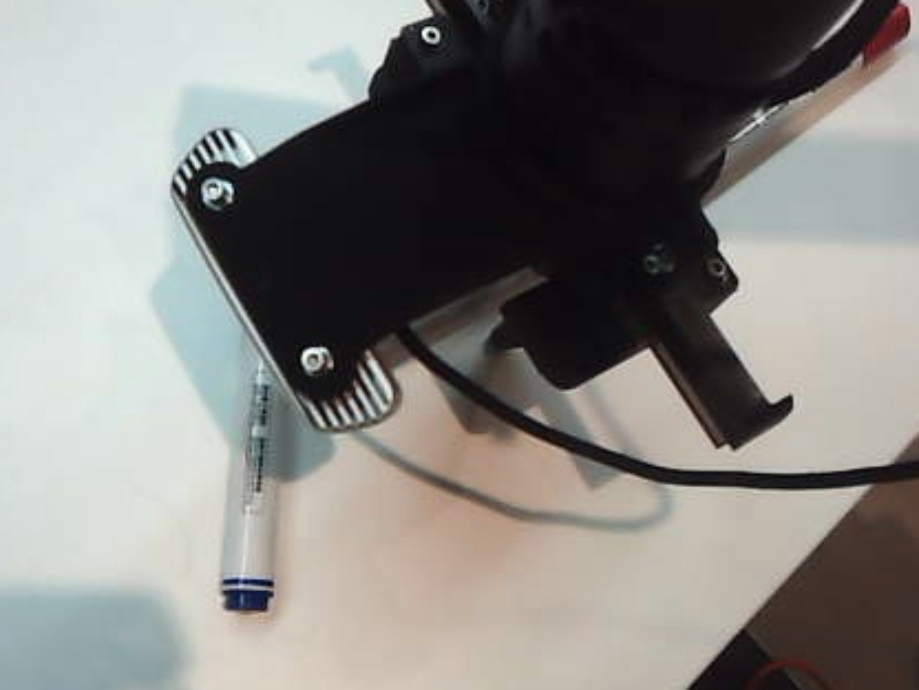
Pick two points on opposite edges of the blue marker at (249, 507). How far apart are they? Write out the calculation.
Actual span ≈ 7.4 cm
Opposite edges: (246, 611), (255, 372)
Span in pixels = √((255 − 246)² + (611 − 372)²) = 239 px
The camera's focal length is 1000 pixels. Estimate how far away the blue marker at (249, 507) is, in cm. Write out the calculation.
Depth = focal length × actual span / span in pixels = 1000 × 7.4 / 239 = 31.0 cm
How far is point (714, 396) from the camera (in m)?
0.243
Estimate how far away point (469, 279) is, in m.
0.224
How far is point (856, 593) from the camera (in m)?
1.123
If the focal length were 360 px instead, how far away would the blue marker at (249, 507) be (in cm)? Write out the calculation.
Depth = focal length × actual span / span in pixels = 360 × 7.4 / 239 = 11.1 cm
